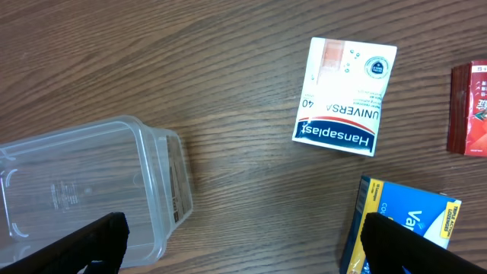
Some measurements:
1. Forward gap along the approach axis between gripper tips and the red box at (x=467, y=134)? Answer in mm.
136 mm.
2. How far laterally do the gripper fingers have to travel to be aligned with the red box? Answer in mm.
Right 209 mm.
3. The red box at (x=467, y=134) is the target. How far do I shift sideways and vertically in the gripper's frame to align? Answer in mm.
Right 209 mm, then down 22 mm.
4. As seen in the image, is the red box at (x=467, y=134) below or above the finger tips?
Above.
